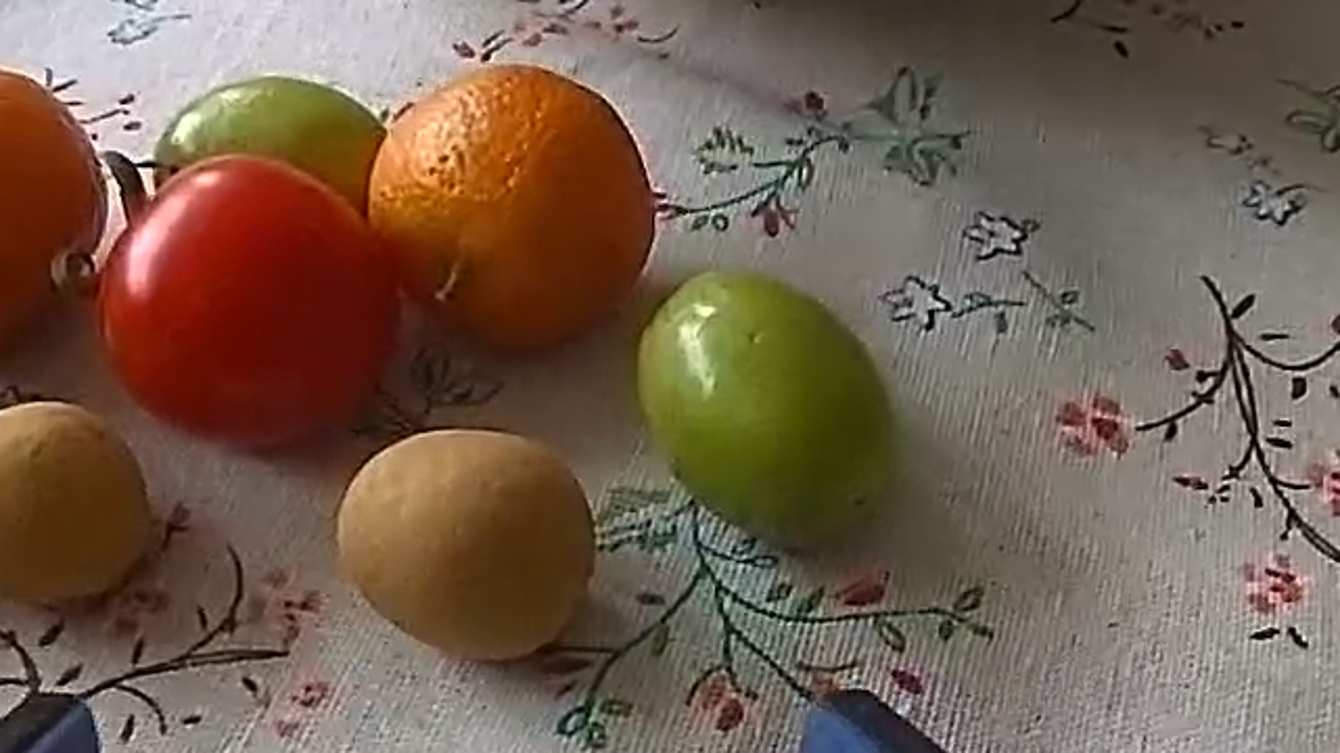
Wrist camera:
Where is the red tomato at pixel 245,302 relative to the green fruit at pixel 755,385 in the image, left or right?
left

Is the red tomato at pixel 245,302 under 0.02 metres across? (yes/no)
no

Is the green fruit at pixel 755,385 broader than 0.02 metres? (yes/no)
yes

